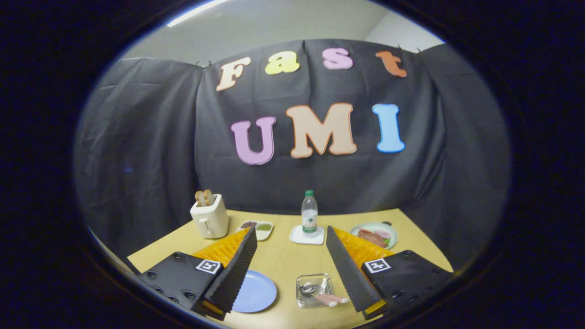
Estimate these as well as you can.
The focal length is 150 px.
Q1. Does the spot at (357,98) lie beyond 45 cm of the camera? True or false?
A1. True

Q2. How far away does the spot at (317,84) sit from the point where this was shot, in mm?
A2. 698

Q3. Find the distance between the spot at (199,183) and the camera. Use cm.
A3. 97.6

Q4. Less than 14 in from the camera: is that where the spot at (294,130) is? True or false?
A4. False

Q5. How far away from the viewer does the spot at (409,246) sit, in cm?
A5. 34.6

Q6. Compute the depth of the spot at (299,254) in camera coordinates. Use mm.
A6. 444

